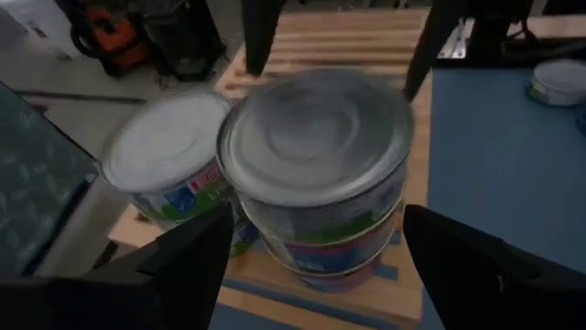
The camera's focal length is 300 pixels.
Question: If this photo were rotated 360 degrees, which side would the can located at (159, 166) be on, right or left?
Answer: left

Question: Which half of the photo could be discarded by mistake without losing the can located at (159, 166), right or left?
Answer: right

